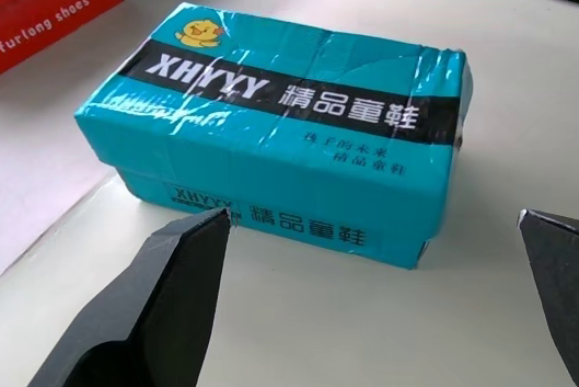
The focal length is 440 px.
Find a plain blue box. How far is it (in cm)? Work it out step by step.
Location: (320, 133)
Edge pixels: (104, 83), (451, 163)
Size in the image = sqrt((451 - 104)**2 + (163 - 83)**2) = 356 px
Physical size ~ 22.0 cm
Distance = focal length * physical size / size in the image = 440 * 22.0 / 356 = 27.2 cm
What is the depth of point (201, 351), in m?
0.08
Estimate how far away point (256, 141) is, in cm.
24.7
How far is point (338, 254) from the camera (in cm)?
30.1
